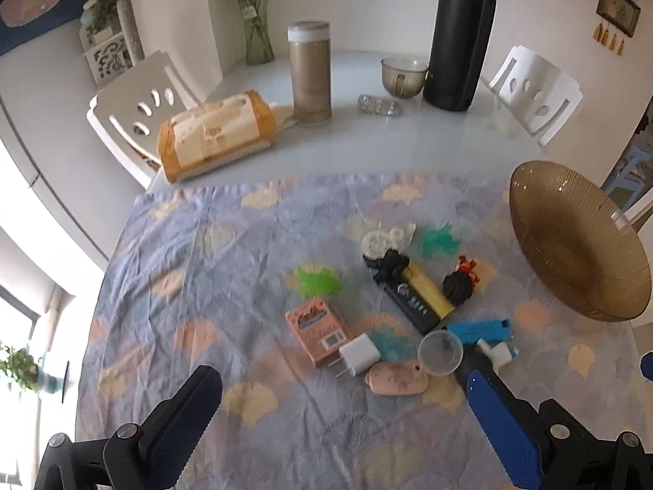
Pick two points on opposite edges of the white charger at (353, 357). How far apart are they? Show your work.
Actual span ≈ 2.9 cm
Endpoints: (346, 344), (362, 372)
Span in the image = sqrt((362 - 346)^2 + (372 - 344)^2) = 32 px
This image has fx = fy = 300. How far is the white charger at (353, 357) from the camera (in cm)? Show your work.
Depth = focal length * actual span / span in the image = 300 * 2.9 / 32 = 27.2 cm
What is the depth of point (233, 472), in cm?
21.5
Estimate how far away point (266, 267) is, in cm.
32.6
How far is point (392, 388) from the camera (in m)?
0.252
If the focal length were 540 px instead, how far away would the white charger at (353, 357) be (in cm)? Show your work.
Depth = focal length * actual span / span in the image = 540 * 2.9 / 32 = 48.9 cm
